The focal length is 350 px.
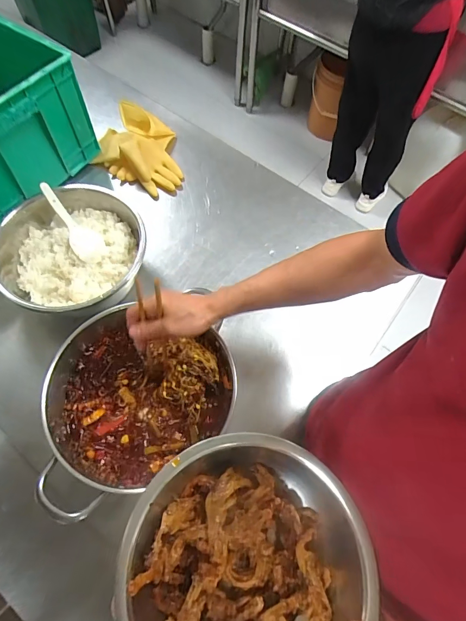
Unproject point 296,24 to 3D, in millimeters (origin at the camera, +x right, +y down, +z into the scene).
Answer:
(358, -1620, 2001)

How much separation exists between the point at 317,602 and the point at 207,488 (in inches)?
6.43

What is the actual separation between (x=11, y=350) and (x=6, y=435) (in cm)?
15.0

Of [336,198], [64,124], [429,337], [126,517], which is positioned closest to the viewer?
[429,337]

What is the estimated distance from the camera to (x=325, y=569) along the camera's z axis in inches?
15.66

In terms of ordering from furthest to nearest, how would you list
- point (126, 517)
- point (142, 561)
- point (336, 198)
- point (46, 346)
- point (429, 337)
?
point (336, 198), point (46, 346), point (126, 517), point (142, 561), point (429, 337)

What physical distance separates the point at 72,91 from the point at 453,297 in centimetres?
83.0

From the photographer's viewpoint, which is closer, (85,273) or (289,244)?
(85,273)

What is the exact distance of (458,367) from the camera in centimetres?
27.6

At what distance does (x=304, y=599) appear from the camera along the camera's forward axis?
38.5 centimetres

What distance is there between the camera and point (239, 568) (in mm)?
398

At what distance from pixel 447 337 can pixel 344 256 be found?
185 millimetres

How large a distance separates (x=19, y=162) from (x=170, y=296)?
0.515m

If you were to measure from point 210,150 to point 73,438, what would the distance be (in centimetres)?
74.5

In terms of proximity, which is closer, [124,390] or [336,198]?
[124,390]

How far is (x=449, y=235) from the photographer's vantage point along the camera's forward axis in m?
0.283

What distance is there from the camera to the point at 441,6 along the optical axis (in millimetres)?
1303

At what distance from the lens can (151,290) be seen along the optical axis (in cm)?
73.4

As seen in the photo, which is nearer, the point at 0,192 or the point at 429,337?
the point at 429,337

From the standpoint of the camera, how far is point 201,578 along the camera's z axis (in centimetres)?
37.8

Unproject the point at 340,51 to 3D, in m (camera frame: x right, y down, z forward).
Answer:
(0.543, -1.313, 1.789)

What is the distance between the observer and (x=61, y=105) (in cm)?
74.1

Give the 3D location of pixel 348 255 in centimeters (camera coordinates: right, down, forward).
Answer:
(14.5, -6.8, 44.3)
